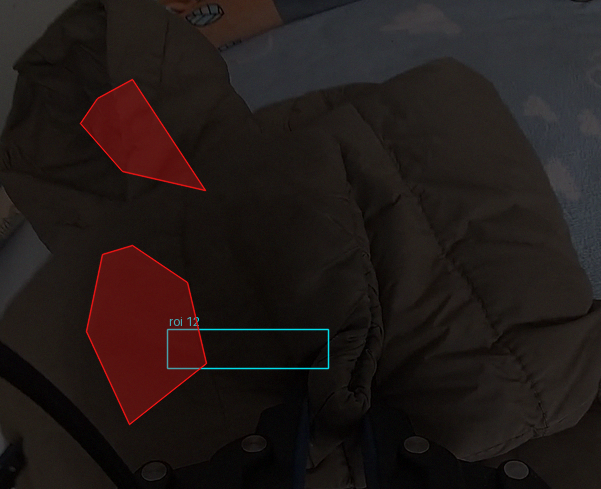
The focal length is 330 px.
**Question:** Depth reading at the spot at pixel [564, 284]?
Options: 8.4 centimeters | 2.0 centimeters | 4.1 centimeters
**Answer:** 8.4 centimeters

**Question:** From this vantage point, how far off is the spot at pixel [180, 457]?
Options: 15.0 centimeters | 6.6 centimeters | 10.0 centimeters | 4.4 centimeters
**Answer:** 10.0 centimeters

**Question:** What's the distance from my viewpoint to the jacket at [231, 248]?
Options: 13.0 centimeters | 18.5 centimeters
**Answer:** 13.0 centimeters

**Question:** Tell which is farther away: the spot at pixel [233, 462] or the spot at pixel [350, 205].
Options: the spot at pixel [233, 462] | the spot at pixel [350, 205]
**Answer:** the spot at pixel [350, 205]

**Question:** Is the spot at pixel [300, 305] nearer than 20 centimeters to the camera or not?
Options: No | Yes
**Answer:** Yes

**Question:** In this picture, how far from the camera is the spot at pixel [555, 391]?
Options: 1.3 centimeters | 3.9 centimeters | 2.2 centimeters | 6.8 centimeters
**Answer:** 6.8 centimeters

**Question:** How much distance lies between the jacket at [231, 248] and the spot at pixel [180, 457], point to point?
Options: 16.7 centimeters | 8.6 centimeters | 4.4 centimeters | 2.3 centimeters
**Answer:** 8.6 centimeters

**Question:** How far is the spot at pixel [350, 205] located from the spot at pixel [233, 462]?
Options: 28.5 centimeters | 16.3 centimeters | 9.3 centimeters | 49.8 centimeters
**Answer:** 9.3 centimeters

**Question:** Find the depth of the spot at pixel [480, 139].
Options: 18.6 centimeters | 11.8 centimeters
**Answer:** 11.8 centimeters

